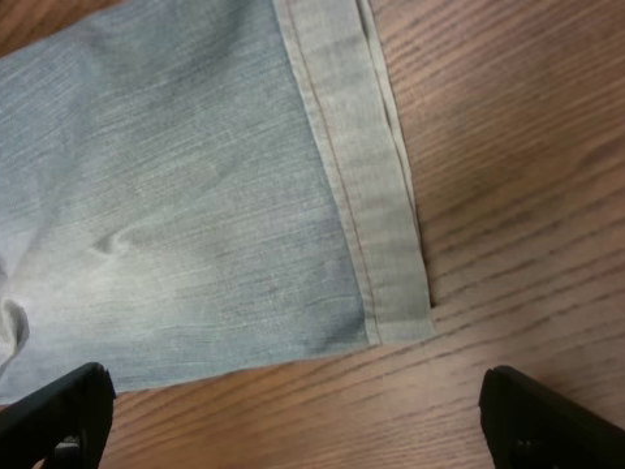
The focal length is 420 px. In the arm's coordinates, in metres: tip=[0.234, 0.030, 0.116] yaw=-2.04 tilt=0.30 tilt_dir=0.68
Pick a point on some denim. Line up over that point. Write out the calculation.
Denim: pixel (115, 235)
Going straight down, the gripper lands at: (365, 228)
Error right in the picture ≈ -0.152 m
Error up in the picture ≈ -0.019 m
Picture right, in the arm's axes = (cos(yaw), sin(yaw)) = (cos(-2.04), sin(-2.04)) = (-0.452, -0.892)
Picture up, in the arm's axes = (-sin(yaw), cos(yaw)) = (0.892, -0.452)
Move = error right × picture right + error up × picture up = -0.152 × (-0.452, -0.892) + (-0.019) × (0.892, -0.452) = (0.052, 0.144) m
Target = tip + move = (0.234, 0.030) + (0.052, 0.144) = (0.286, 0.174) m
Length of the move = √(0.052² + 0.144²) = 0.153 m
Already lined up (within 0.02 m)? 0.153 ≥ 0.02, so no
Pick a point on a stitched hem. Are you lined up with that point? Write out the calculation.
Stitched hem: pixel (332, 46)
Going straight down, the gripper lands at: (365, 228)
Error right in the picture ≈ -0.019 m
Error up in the picture ≈ 0.084 m
Picture right, in the arm's axes = (cos(yaw), sin(yaw)) = (cos(-2.04), sin(-2.04)) = (-0.452, -0.892)
Picture up, in the arm's axes = (-sin(yaw), cos(yaw)) = (0.892, -0.452)
Move = error right × picture right + error up × picture up = -0.019 × (-0.452, -0.892) + 0.084 × (0.892, -0.452) = (0.084, -0.021) m
Target = tip + move = (0.234, 0.030) + (0.084, -0.021) = (0.318, 0.009) m
Length of the move = √(0.084² + (-0.021)²) = 0.087 m
Lined up (within 0.02 m)? 0.087 ≥ 0.02, so no
